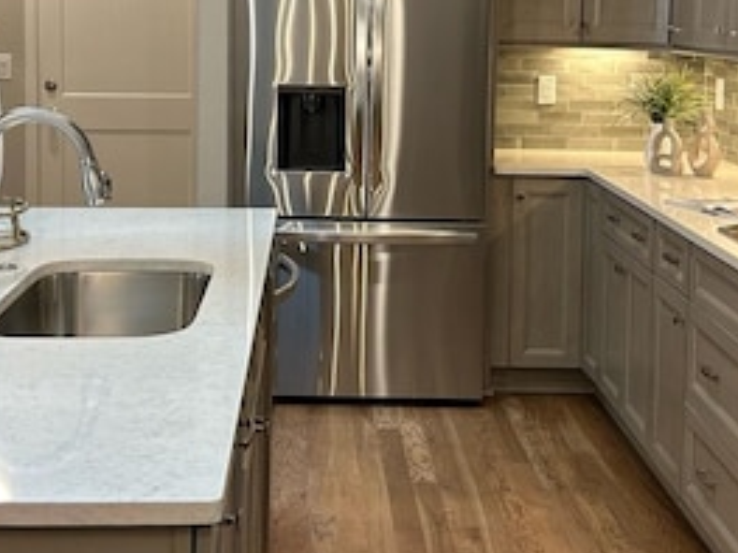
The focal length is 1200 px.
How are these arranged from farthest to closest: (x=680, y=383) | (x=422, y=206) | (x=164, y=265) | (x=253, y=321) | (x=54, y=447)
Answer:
(x=422, y=206) > (x=680, y=383) > (x=164, y=265) > (x=253, y=321) > (x=54, y=447)

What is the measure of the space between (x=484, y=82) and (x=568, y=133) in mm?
802

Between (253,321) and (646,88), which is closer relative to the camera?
(253,321)

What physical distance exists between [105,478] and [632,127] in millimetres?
3949

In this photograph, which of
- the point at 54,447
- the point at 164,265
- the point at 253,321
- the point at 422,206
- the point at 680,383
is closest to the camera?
the point at 54,447

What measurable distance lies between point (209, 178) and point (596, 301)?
151 centimetres

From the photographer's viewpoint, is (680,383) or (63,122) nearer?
(63,122)

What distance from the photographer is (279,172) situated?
439 cm

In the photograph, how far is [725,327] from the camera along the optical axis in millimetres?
3094

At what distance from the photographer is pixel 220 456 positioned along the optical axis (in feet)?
4.94

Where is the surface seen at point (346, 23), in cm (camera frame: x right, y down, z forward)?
(-8, -92, 426)

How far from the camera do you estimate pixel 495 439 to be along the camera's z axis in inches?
170

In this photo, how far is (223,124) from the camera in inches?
172

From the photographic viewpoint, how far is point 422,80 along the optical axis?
4323mm

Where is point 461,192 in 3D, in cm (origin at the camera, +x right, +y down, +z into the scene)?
(34, -32, 443)

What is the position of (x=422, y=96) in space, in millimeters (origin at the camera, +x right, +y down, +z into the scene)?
(196, -660, 4342)

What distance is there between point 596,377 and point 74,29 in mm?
3256

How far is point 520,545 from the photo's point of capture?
3.47 meters

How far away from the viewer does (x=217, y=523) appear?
1416mm

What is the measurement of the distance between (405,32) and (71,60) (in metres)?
2.47

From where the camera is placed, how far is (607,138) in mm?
5034

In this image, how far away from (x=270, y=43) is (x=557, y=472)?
1.79 metres

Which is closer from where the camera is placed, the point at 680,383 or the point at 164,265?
the point at 164,265
